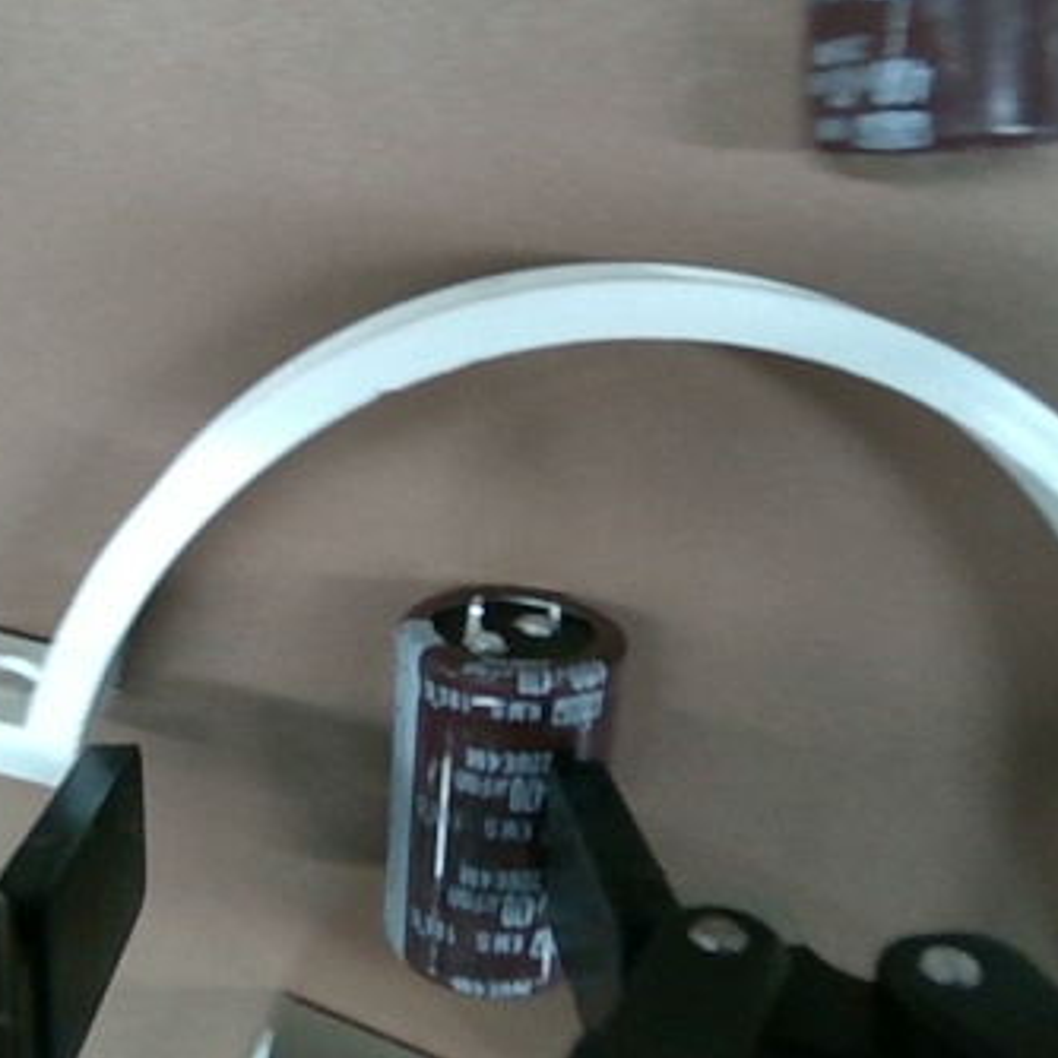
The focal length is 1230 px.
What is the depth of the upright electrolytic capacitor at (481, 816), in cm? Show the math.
Physical size ≈ 5.2 cm
Opposite edges: (453, 986), (519, 586)
Size in pixels = √((519 - 453)² + (986 - 586)²) = 405 px
Depth = focal length · physical size / size in pixels = 1230 · 5.2 / 405 = 15.8 cm
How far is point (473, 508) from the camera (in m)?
0.17
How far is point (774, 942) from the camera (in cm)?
11.5
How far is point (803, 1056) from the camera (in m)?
0.10
